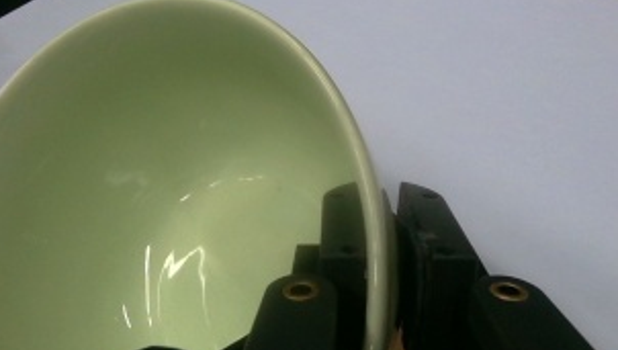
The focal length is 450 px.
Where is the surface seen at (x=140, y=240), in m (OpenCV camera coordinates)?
(-0.062, 0.024, 0.166)

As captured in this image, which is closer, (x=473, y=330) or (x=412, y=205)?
(x=473, y=330)

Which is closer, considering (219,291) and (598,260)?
(219,291)

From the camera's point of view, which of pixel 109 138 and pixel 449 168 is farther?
pixel 449 168

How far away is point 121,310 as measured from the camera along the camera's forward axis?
159 mm

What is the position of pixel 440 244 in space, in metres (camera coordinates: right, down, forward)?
(0.023, 0.012, 0.076)

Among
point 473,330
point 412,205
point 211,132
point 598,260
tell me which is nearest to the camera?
point 473,330

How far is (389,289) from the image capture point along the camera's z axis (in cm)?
7.6

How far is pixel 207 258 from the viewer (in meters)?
0.160

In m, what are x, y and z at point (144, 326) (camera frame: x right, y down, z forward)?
(-0.058, 0.054, 0.158)

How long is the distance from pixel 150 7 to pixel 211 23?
0.050 feet

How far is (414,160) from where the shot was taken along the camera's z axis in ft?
0.819

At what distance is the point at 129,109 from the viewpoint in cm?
14.8

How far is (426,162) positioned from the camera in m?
0.247

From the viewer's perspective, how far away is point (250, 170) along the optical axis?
161mm

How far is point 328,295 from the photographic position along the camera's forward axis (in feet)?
0.226

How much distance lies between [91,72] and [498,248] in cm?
18.4

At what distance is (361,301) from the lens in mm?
75

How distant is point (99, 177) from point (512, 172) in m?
0.196

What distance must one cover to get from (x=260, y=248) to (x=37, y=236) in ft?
0.237

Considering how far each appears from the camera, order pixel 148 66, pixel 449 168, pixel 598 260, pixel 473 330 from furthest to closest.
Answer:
pixel 449 168 → pixel 598 260 → pixel 148 66 → pixel 473 330

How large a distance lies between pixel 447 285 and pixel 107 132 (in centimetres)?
12.4

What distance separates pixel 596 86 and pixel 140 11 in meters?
0.252
